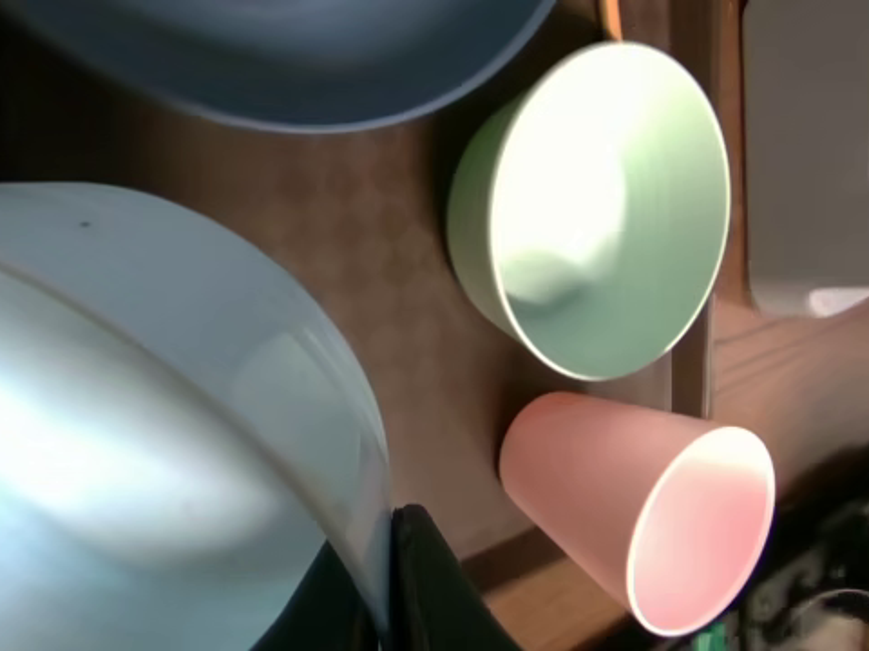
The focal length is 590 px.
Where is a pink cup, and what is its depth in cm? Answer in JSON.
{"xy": [641, 481], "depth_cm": 19.1}
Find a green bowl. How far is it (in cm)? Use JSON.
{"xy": [589, 205], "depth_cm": 25.8}
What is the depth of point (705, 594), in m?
0.216
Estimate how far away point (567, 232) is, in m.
0.256
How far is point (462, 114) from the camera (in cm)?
22.8
